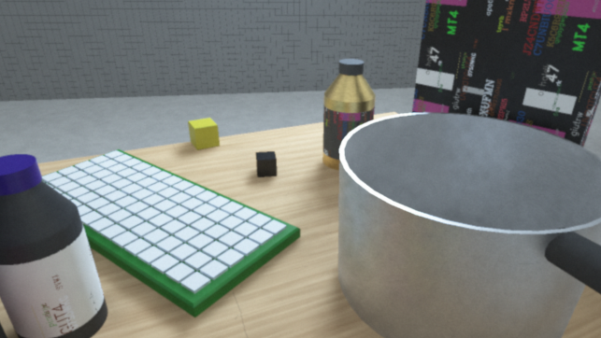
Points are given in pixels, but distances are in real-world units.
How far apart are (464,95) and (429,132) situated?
5.1 centimetres

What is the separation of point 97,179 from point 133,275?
0.578 ft

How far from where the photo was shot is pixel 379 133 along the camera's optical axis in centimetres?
39.4

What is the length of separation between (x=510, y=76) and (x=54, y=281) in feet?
1.298

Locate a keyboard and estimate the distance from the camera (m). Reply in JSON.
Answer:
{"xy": [170, 228], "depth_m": 0.408}

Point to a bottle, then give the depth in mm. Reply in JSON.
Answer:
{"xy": [345, 108], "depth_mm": 511}

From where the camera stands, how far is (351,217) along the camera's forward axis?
0.302 m

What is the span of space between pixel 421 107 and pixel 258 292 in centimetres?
25.4

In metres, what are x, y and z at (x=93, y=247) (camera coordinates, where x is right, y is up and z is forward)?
(-0.189, -0.073, 0.402)

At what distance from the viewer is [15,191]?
262 mm

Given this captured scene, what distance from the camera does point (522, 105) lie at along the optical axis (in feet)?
1.259

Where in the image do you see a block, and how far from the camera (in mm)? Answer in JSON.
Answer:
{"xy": [265, 163], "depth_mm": 526}

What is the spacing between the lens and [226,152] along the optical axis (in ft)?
1.967

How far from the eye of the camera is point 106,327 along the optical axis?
323mm

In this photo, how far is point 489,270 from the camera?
24.3 centimetres

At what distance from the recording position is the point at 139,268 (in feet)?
1.185

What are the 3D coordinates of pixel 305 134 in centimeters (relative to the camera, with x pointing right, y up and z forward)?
(0.8, 5.2, 65.7)
